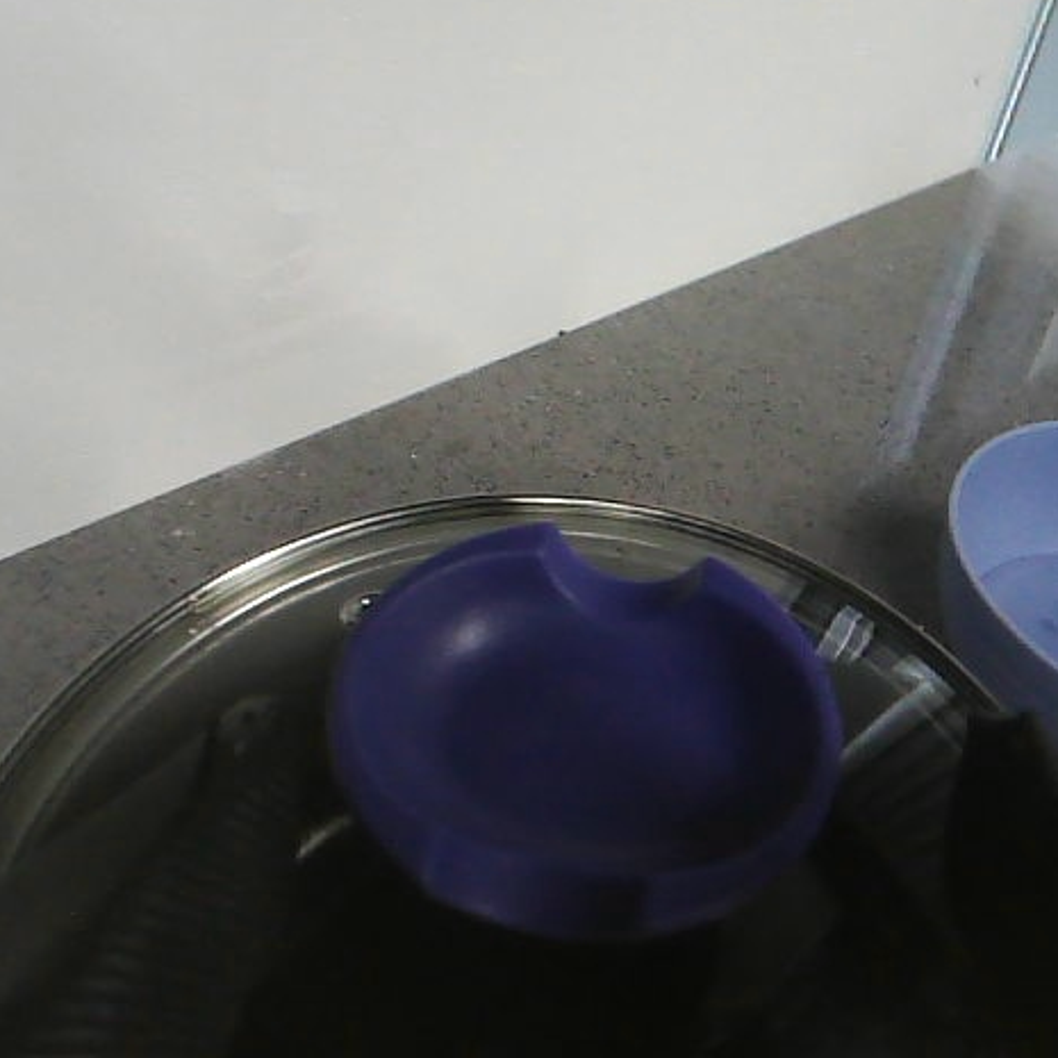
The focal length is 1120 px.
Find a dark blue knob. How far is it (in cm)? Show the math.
Pixel: (588, 729)
Edges: (336, 683), (834, 792)
Apparent size = √((834 - 336)² + (792 - 683)²) = 510 px
Real size ≈ 6.0 cm
Distance from the camera = focal length × real size / apparent size = 1120 × 6.0 / 510 = 13.2 cm
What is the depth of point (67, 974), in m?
0.066
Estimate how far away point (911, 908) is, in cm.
12.7
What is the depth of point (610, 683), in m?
0.147
